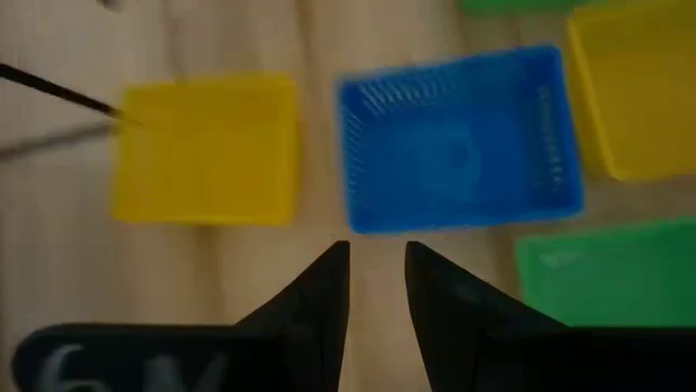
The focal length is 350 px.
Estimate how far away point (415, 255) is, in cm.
9.4
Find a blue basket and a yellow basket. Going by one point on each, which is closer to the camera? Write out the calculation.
Blue basket: at (460, 156), depth: about 28.2 cm
Yellow basket: at (207, 169), depth: about 31.5 cm
Compare the depths: 28.2 < 31.5
Closer to the camera: blue basket
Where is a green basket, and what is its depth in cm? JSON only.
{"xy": [607, 278], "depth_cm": 26.1}
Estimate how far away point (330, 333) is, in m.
0.063
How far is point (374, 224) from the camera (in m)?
0.244
